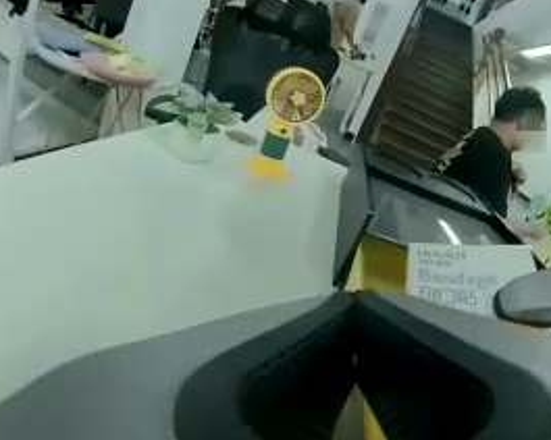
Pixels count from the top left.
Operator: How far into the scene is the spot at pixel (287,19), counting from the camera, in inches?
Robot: 40.6
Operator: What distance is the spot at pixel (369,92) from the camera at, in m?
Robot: 2.725
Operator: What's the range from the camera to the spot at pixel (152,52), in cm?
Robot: 122.5
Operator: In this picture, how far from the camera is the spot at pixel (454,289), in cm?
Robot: 17.2
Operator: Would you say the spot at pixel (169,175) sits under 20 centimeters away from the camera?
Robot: No.
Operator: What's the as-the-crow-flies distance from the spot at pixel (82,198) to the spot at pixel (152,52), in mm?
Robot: 1231
